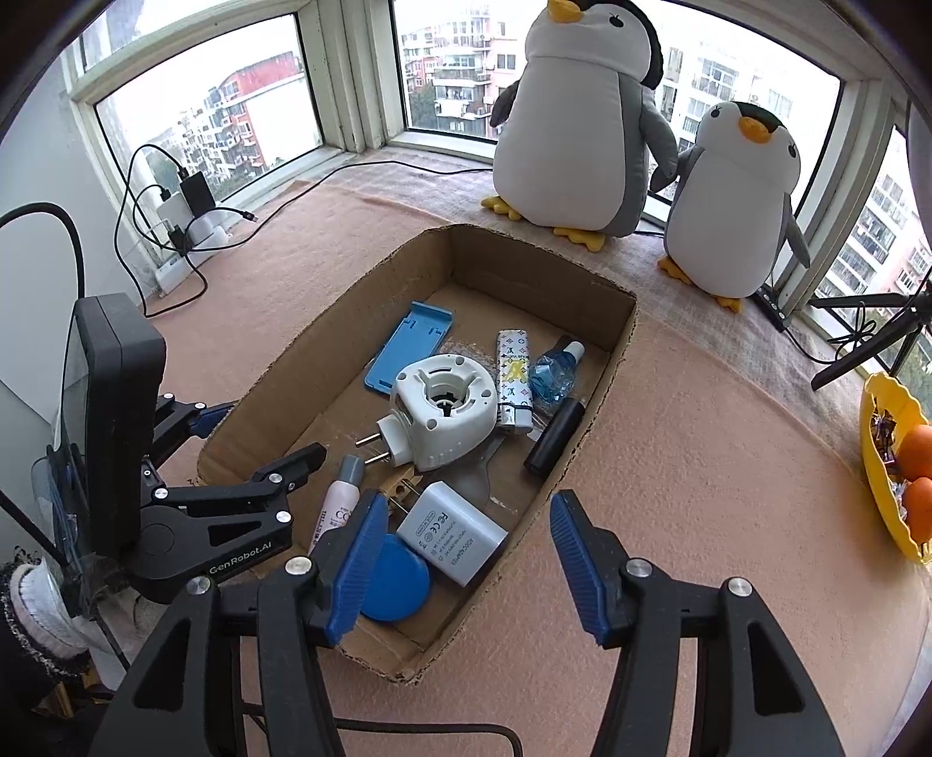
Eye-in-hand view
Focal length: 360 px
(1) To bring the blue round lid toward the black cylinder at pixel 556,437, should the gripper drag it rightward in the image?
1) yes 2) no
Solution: 1
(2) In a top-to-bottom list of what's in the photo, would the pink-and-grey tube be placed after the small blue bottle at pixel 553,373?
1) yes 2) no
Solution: 1
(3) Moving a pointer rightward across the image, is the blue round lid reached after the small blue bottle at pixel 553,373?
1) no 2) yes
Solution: 1
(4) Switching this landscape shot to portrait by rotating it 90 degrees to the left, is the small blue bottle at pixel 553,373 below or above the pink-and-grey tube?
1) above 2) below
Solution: 1
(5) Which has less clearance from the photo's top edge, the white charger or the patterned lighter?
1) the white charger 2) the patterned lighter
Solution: 2
